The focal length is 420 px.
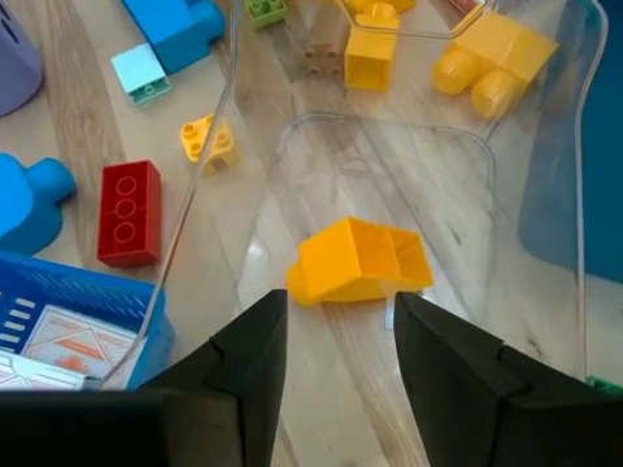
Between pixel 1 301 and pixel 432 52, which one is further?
pixel 432 52

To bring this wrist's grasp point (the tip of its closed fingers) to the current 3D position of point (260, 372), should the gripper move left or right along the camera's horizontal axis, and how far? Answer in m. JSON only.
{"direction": "left", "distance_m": 0.017}

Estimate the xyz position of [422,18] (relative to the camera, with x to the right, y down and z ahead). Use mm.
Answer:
(88, -170, 336)

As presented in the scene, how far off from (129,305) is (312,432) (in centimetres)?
12.1

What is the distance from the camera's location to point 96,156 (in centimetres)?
30.4

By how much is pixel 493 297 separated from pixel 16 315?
0.28 m

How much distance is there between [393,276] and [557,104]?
0.518 feet

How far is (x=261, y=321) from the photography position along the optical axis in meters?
0.08

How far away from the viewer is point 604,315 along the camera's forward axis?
0.791 feet

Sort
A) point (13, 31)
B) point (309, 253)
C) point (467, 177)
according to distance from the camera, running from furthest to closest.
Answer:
point (13, 31)
point (467, 177)
point (309, 253)

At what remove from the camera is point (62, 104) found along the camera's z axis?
0.33 meters

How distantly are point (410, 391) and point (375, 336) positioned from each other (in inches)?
6.02

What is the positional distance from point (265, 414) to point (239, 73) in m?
0.30

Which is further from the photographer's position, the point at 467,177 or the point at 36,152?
the point at 36,152

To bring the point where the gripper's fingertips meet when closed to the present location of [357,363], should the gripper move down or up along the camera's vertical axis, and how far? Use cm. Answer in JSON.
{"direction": "down", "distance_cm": 5.4}

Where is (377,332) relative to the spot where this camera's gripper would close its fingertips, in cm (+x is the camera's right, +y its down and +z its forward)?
(2.9, 3.8, 13.5)

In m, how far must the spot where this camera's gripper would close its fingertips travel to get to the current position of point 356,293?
0.12

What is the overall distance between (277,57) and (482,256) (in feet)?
0.70

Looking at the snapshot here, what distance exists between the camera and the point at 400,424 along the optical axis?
0.22 m

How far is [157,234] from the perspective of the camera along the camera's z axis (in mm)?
268

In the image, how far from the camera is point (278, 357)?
8.6cm

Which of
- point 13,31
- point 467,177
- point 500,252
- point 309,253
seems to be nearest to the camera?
point 309,253

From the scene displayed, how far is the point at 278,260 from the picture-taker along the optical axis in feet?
0.87

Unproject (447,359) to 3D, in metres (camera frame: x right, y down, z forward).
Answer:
(0.024, 0.023, 0.075)

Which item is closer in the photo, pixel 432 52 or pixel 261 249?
pixel 261 249

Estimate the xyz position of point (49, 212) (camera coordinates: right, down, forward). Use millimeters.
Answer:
(-171, -14, 271)

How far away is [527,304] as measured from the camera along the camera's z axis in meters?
0.25
